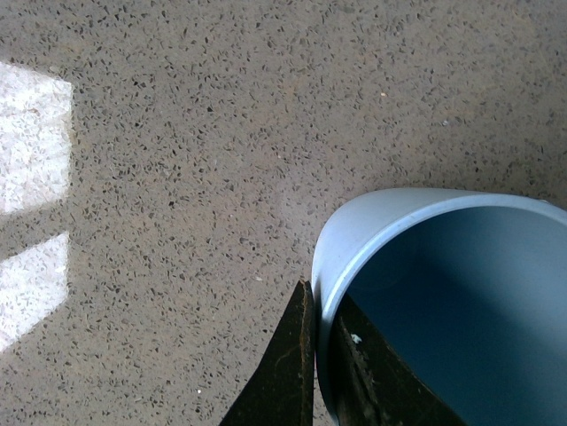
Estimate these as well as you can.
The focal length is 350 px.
[request] Depth of the spot at (159, 161) from the viewer?
[reply] Around 0.174 m.
[request] The spot at (553, 110) and the spot at (159, 161): distance?
[reply] Around 0.205 m.
[request] Work out how far the spot at (185, 379) is from the spot at (248, 325).
[reply] Around 0.048 m.
[request] distance the spot at (93, 224) and the spot at (404, 185)
[reply] Around 0.161 m.
[request] From this vantage point, how far off is the spot at (553, 110)?
[reply] Around 0.183 m.
[request] distance camera the spot at (248, 325)
[reply] Around 0.193 m.
